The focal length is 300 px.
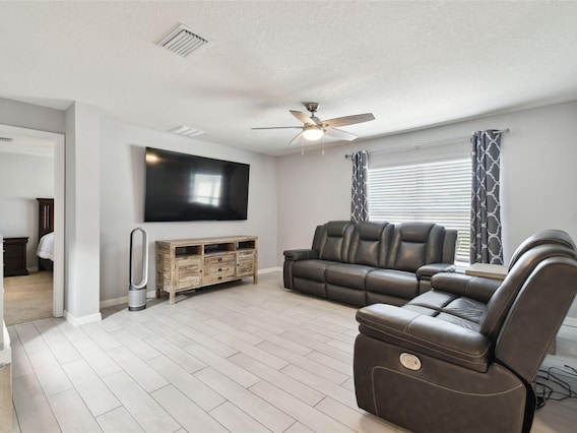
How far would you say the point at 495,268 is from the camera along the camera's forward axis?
298 centimetres

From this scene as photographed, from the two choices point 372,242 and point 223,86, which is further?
point 372,242

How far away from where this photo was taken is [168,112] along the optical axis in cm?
360

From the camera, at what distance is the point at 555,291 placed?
127 cm

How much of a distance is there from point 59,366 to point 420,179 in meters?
4.71

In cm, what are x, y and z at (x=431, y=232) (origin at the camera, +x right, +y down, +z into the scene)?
(192, 21, 402)

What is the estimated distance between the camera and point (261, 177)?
20.2 ft

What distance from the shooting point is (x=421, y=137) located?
444 centimetres

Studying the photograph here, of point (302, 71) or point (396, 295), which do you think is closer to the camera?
point (302, 71)

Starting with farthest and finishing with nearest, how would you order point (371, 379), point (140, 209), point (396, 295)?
point (140, 209) → point (396, 295) → point (371, 379)

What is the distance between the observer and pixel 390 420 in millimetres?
1701

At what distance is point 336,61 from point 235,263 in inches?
136

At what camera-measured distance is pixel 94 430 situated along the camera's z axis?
167cm

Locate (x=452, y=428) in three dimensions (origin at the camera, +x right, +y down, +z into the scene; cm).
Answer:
(81, 105, 149)

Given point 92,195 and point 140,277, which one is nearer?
point 92,195

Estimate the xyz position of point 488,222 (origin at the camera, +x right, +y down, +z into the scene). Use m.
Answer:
(2.46, 0.07, 3.69)

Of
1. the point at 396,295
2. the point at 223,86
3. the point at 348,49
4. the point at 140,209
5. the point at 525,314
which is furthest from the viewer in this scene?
the point at 140,209

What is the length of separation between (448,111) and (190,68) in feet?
9.79

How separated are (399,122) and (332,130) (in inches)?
47.1

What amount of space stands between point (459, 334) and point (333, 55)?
210cm

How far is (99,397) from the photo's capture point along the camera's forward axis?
1.96 m

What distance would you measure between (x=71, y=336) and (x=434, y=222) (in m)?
4.66

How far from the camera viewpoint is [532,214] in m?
3.53
